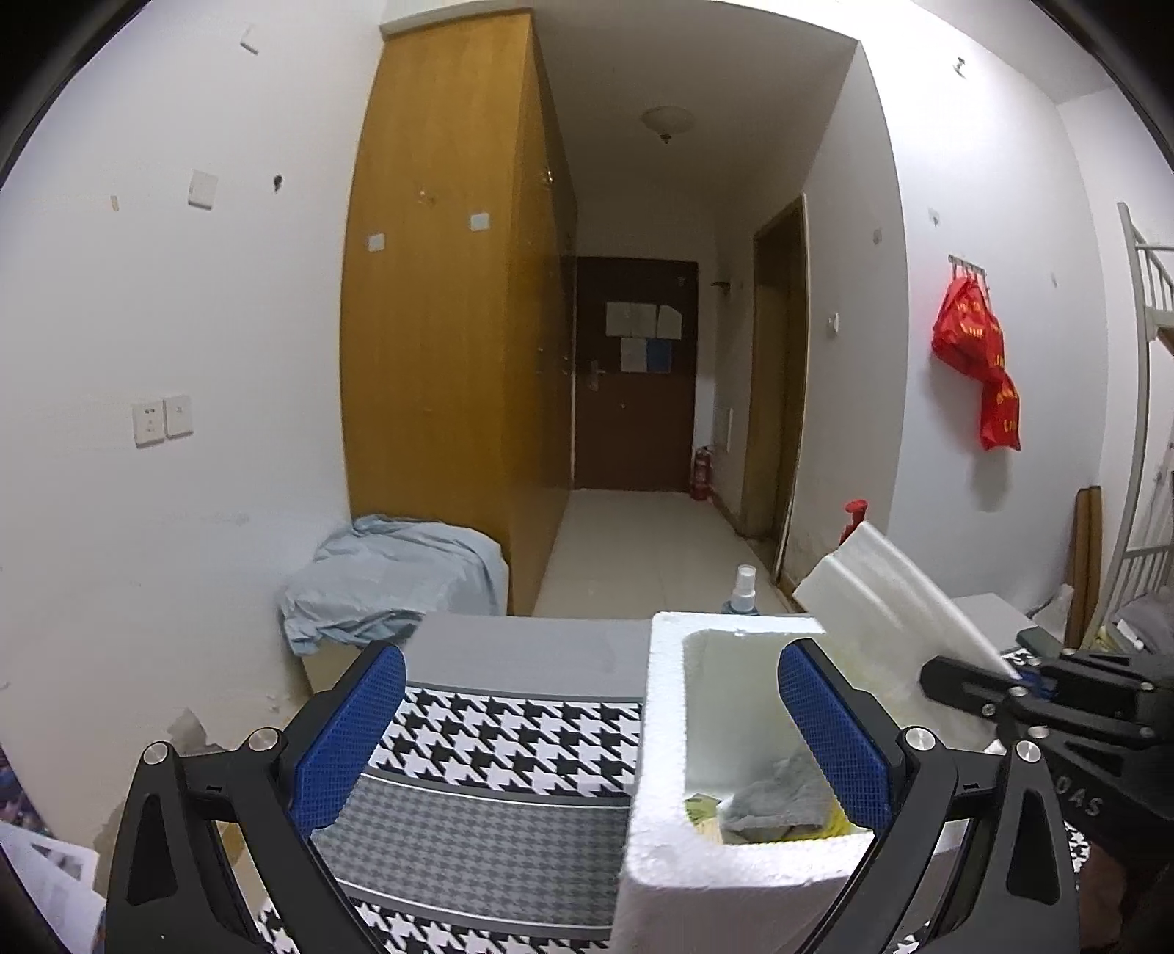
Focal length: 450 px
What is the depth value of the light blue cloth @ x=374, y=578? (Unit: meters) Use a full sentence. The light blue cloth @ x=374, y=578 sits 1.131 meters from the camera.
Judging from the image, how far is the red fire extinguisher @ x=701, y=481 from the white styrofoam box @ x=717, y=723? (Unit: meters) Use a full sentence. The segment joining the red fire extinguisher @ x=701, y=481 and the white styrofoam box @ x=717, y=723 has a length of 3.590 meters.
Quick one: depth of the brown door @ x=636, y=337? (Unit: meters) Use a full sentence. As far as I can tell, the brown door @ x=636, y=337 is 3.612 meters from the camera.
